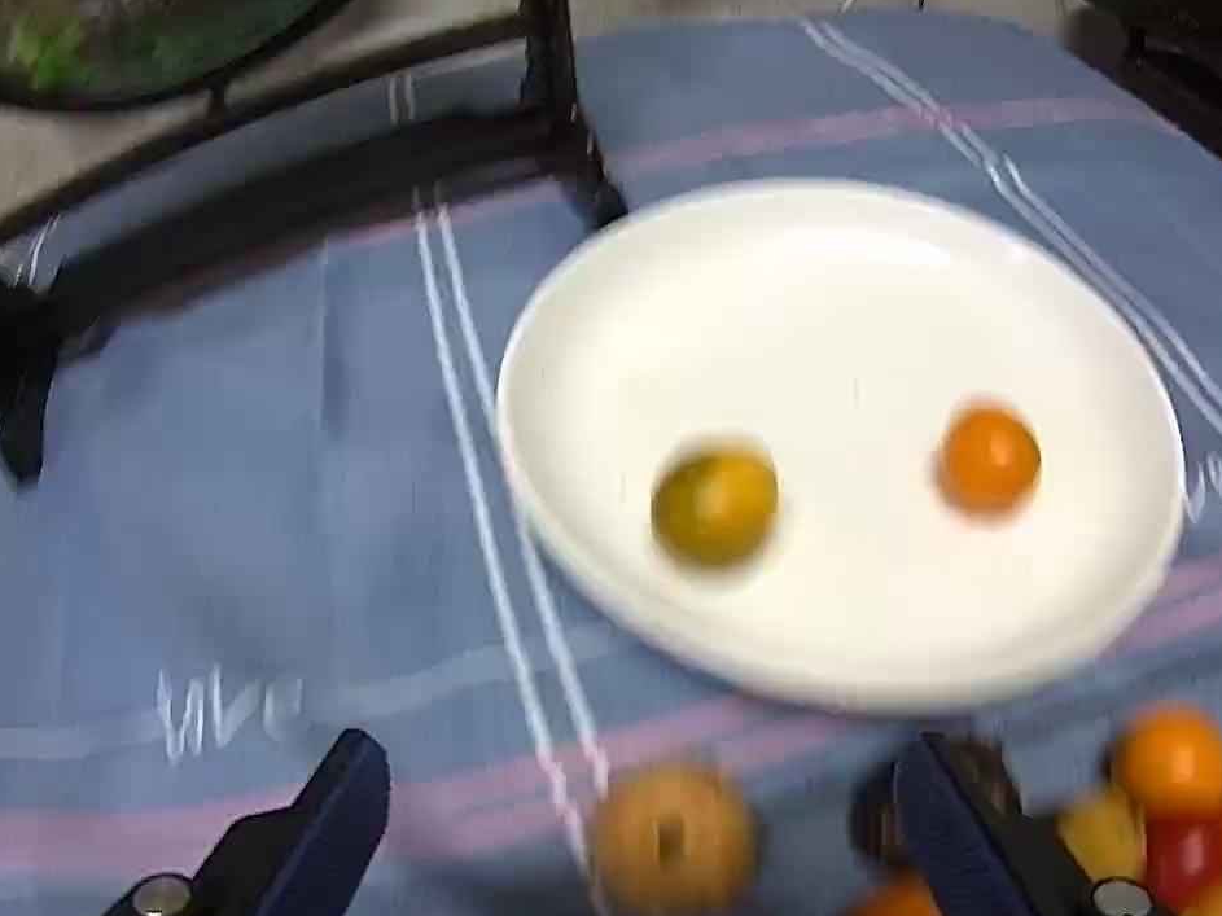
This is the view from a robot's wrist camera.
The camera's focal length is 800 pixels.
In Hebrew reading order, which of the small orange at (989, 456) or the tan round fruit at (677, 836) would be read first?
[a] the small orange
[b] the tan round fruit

[a] the small orange

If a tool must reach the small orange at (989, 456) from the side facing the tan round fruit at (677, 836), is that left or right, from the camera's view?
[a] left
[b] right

[a] left

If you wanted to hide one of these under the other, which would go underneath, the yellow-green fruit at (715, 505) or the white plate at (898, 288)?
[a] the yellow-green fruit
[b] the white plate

[a] the yellow-green fruit

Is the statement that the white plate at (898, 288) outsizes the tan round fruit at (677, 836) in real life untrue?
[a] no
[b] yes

[a] no

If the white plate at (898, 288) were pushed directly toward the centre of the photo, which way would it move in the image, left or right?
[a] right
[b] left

[b] left

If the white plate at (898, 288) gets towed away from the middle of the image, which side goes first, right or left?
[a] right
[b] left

[a] right

